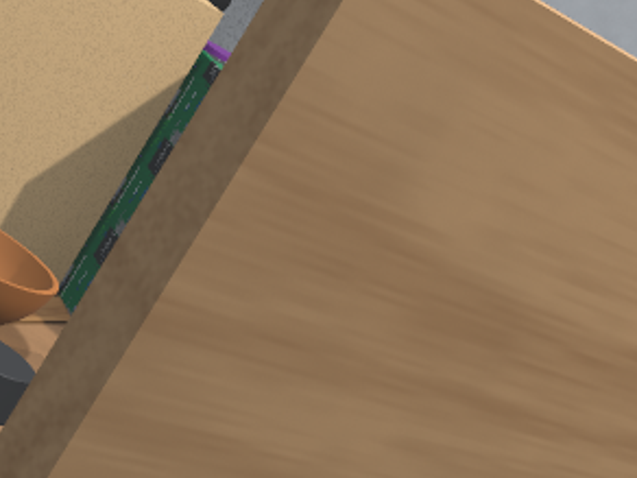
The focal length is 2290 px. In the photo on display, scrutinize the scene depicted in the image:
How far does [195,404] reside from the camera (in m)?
0.56

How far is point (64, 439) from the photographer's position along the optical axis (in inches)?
21.29

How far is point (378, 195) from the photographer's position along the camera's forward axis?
0.57 metres

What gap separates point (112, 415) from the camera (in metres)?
0.55

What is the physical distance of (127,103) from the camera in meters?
1.15
